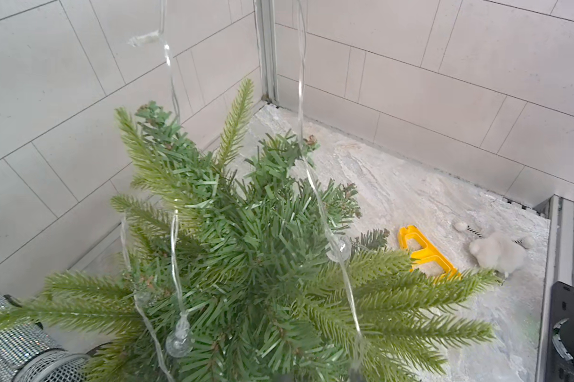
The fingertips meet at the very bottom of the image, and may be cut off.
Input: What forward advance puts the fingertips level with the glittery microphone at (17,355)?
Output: 3.8 inches.
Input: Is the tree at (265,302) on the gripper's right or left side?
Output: Left.
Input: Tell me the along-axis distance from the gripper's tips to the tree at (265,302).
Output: 3.7 inches.
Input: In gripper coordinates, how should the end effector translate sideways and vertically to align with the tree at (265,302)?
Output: 1.4 inches to the left; 2.3 inches down.
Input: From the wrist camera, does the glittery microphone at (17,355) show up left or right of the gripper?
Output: Left.
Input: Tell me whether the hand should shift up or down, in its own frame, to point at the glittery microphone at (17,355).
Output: Down.
